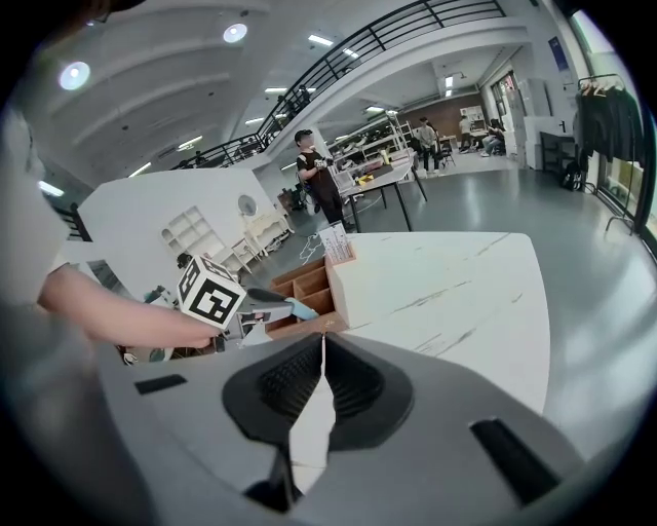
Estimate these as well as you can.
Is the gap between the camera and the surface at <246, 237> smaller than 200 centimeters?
nope
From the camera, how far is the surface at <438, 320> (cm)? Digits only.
25.2
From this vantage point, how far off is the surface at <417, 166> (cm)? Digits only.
373.6
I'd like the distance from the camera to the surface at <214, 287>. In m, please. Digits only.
0.169
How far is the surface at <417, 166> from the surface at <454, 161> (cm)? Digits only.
108.2
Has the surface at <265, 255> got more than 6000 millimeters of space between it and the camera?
nope
